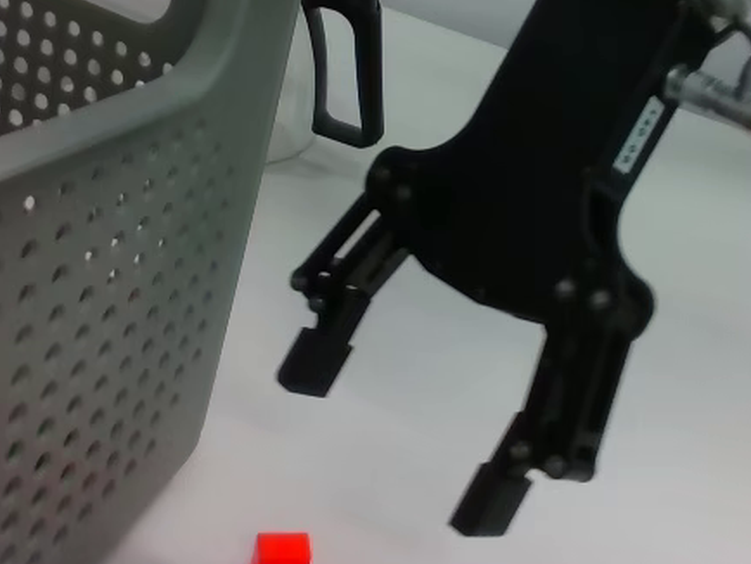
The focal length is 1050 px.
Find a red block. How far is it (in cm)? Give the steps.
Pixel: (281, 559)
Edges: (251, 561), (310, 561)
Size in pixels = 310 - 251 = 59 px
True size: about 1.7 cm
Depth = focal length * true size / size in pixels = 1050 * 1.7 / 59 = 30.3 cm
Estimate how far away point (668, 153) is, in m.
0.764
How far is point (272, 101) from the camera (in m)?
0.301
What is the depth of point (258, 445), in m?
0.374
